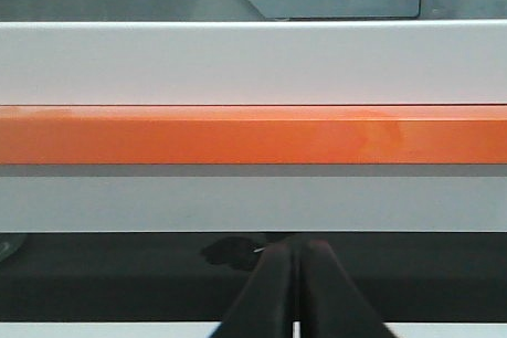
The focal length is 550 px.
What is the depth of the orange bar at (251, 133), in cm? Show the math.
Actual size ~ 2.6 cm
Opposite edges: (251, 106), (251, 163)
Apparent size = 163 - 106 = 57 px
Depth = focal length * actual size / apparent size = 550 * 2.6 / 57 = 25.1 cm
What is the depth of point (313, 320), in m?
0.083
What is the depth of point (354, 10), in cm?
92.9
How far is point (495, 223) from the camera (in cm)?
26.0
